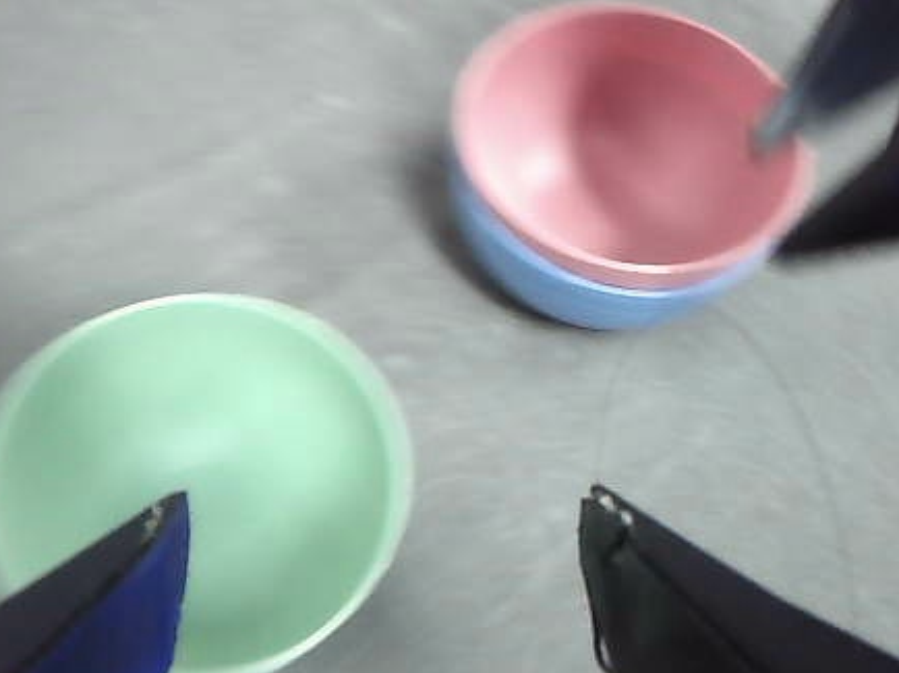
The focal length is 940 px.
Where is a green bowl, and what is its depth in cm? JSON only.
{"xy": [233, 400], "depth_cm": 39.8}
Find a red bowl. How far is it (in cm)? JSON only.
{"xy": [601, 116], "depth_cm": 49.2}
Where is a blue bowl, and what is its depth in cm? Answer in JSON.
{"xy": [572, 299], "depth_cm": 40.9}
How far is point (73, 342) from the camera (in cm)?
35.8
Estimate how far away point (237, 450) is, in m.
0.403
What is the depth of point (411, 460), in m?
0.425
